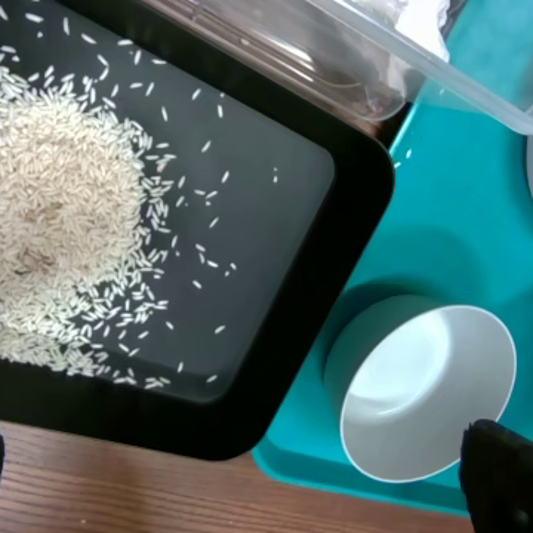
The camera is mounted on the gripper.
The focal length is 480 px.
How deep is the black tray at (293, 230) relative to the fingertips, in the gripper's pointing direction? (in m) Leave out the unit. 0.184
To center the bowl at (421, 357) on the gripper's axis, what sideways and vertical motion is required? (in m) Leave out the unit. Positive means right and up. (0.128, -0.127)
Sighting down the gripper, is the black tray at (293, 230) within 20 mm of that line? No.
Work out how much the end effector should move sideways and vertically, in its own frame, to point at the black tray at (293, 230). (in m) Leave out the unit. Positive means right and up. (0.034, -0.029)
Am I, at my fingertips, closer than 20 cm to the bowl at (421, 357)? No.
